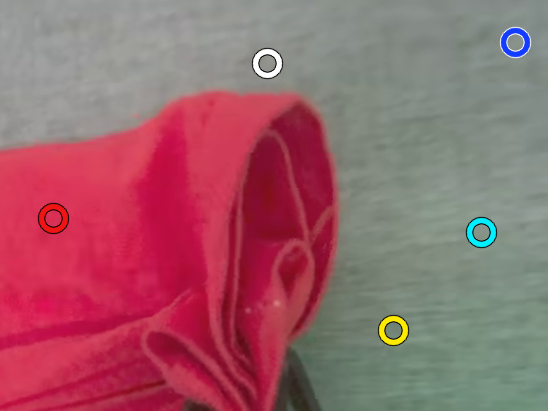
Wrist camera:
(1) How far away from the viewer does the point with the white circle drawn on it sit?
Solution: 11.6 centimeters
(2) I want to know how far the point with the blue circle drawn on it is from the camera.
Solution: 10.4 centimeters
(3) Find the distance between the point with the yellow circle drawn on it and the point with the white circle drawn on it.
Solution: 6.0 centimeters
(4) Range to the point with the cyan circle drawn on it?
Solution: 10.1 centimeters
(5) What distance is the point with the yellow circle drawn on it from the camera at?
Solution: 10.1 centimeters
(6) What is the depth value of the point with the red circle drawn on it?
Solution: 10.5 centimeters
